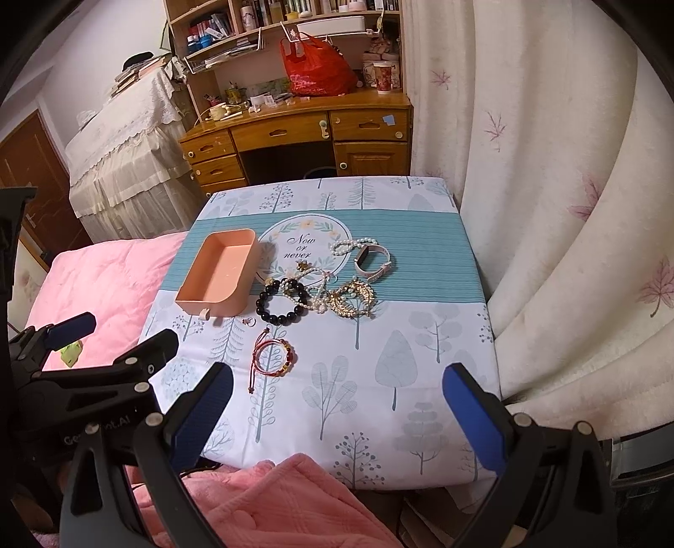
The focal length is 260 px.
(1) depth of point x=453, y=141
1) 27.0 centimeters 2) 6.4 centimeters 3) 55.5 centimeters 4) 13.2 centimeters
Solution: 3
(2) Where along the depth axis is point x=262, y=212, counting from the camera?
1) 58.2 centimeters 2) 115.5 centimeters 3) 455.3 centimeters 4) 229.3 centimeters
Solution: 1
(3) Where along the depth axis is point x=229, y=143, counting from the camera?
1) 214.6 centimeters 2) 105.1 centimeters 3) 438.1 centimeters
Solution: 2
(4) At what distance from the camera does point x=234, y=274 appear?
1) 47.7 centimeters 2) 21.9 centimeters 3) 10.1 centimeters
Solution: 1
